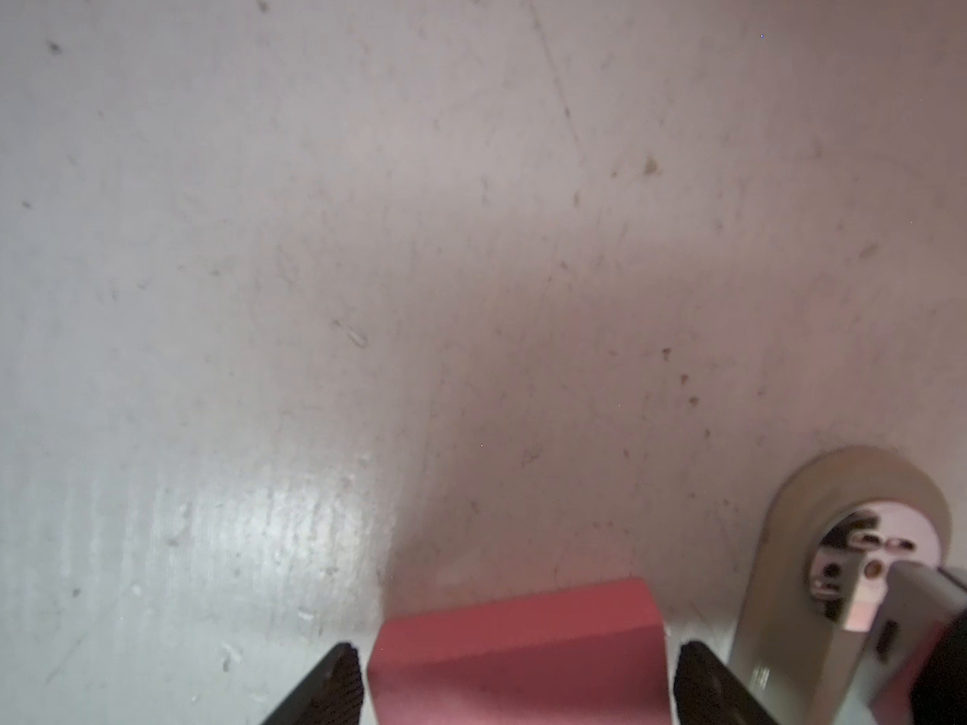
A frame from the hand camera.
vertical offset, wrist-cam image, gripper line to the pink block
Give it in mm. Use signs: + is down.
Answer: +4
lateral offset of the pink block from the gripper fingers (mm)? Positive means right.
Answer: -2
